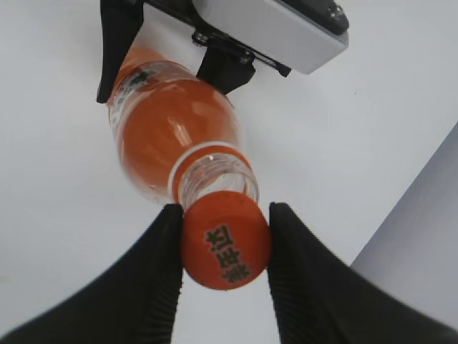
> Would the orange cap go between two walls 4 centimetres apart? Reply YES or NO.
YES
> farther from camera: the bottle or the orange cap?
The more distant is the bottle.
